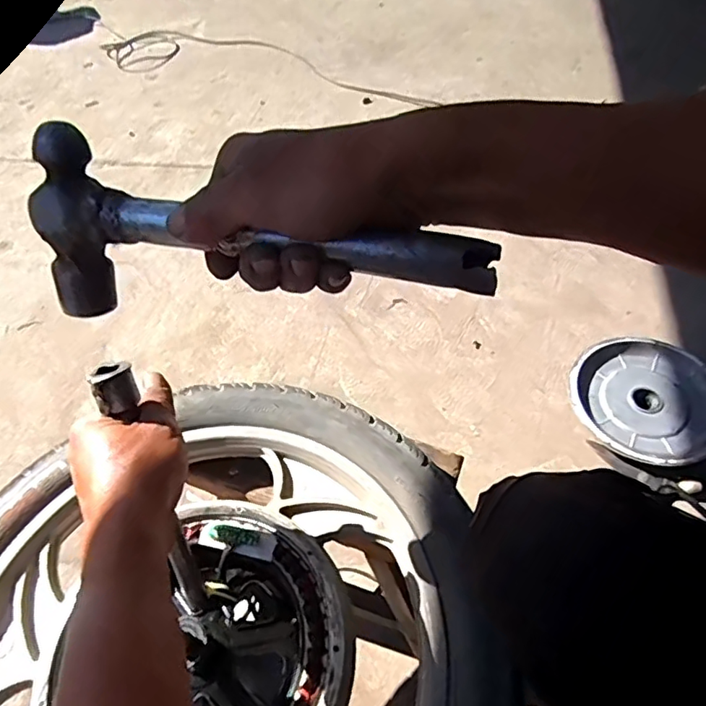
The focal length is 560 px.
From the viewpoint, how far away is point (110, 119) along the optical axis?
54.27 inches

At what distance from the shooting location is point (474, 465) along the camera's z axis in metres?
0.823

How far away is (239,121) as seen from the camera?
1.338 m

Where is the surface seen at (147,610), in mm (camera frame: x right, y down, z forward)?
(-103, 128, 280)

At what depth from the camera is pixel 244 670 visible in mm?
437

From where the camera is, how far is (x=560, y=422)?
2.800 feet

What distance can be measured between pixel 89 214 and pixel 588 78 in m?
1.360

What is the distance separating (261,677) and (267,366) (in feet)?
1.883

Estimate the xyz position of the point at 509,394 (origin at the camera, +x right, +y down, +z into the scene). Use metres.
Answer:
(0.250, 0.067, 0.886)

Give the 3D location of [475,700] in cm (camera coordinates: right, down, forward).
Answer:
(8.2, 23.3, 37.3)

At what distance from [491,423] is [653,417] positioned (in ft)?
0.757

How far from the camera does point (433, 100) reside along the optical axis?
1335 mm

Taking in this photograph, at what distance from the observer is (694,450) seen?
75.9 cm

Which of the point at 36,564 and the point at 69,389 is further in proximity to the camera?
the point at 69,389

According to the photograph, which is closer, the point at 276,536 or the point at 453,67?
the point at 276,536

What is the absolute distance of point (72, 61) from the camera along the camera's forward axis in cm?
151.8

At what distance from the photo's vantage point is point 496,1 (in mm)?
1476

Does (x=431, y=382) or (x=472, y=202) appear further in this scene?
(x=431, y=382)

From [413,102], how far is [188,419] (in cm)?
108.2

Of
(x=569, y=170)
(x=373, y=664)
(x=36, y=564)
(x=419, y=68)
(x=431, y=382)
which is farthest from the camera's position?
(x=419, y=68)

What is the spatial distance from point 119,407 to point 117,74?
1.440m

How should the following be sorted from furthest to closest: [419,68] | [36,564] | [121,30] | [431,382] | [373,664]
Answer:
[121,30]
[419,68]
[431,382]
[373,664]
[36,564]

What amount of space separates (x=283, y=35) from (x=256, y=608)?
5.063 ft
